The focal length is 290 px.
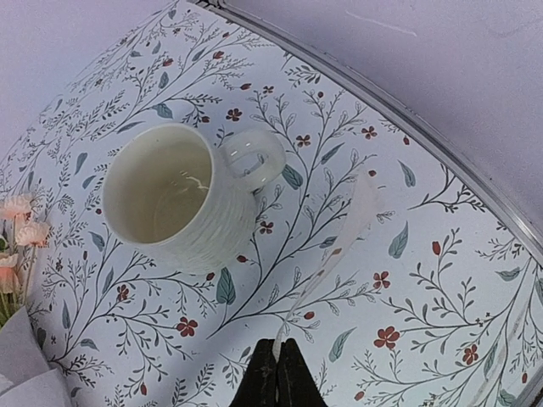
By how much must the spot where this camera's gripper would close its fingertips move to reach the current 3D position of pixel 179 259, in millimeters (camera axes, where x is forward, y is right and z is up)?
(91, -64, 13)

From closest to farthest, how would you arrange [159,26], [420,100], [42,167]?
[420,100] < [42,167] < [159,26]

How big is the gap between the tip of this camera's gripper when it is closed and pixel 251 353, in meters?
0.13

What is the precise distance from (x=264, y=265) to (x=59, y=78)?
45.9cm

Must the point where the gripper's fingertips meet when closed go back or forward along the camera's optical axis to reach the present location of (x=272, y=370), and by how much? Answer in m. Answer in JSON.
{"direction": "back", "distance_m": 0.019}

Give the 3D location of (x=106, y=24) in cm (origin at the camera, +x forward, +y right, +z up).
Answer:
(36.0, -27.4, 29.3)

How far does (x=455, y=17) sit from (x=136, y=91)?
1.200 ft

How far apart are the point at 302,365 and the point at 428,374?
0.578ft

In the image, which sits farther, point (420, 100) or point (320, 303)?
point (420, 100)

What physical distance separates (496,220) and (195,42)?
409 millimetres

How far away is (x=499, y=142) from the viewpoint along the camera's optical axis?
22.1cm

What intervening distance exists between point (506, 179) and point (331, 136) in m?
0.20

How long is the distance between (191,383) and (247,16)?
0.50 metres

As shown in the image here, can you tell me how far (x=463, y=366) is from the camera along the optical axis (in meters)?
0.17

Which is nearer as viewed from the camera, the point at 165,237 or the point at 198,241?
the point at 198,241

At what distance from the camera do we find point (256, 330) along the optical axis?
21.2 cm

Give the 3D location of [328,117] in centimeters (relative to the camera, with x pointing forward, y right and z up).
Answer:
(26.6, 5.3, 8.1)

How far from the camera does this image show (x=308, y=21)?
0.33 m

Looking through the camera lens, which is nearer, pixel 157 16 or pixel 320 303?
pixel 320 303

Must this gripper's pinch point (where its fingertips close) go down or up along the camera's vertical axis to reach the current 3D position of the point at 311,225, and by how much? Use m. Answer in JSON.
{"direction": "up", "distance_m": 0.033}

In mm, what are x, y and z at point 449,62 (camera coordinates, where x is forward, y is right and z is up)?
(212, 164, 129)

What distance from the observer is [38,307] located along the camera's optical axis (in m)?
0.25

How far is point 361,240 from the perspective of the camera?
222 millimetres

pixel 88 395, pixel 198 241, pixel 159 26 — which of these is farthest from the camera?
pixel 159 26

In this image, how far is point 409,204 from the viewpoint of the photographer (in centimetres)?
22.4

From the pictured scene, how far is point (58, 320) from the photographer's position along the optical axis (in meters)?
0.24

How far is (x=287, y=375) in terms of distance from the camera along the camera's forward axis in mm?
68
